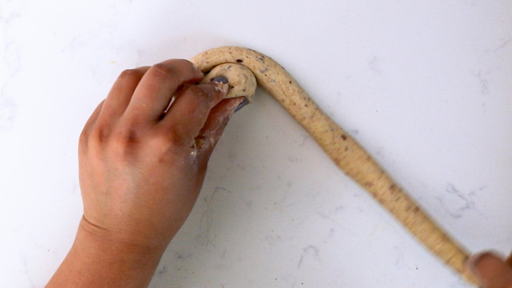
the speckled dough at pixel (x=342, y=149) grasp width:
19 mm
